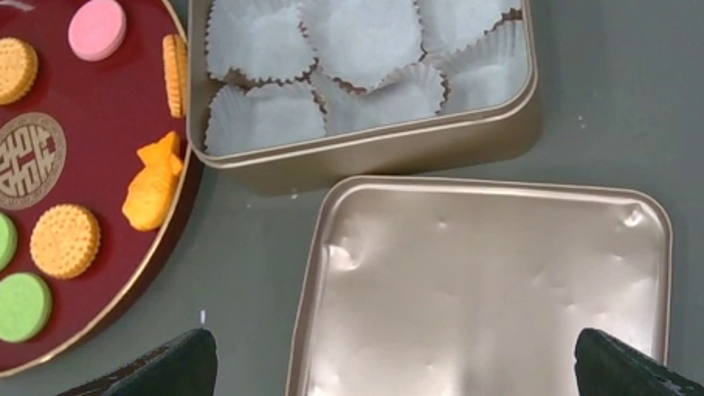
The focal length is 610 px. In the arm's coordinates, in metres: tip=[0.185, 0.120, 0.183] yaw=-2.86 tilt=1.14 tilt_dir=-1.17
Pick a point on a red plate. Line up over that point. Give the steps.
Red plate: pixel (107, 104)
Going straight down, the gripper lands at: (487, 383)
Gap right in the image ≈ -0.249 m
Gap up in the image ≈ 0.187 m
Image right, in the arm's axes = (cos(yaw), sin(yaw)) = (cos(-2.86), sin(-2.86)) = (-0.961, -0.278)
Image up, in the arm's axes = (-sin(yaw), cos(yaw)) = (0.278, -0.961)
Move = gap right × image right + gap up × image up = -0.249 × (-0.961, -0.278) + 0.187 × (0.278, -0.961) = (0.291, -0.110) m
Goal = tip + move = (0.185, 0.120) + (0.291, -0.110) = (0.476, 0.010) m
Distance to move = √(0.291² + (-0.110)²) = 0.311 m
Lined up before moving (within 0.02 m)? 0.311 ≥ 0.02, so no
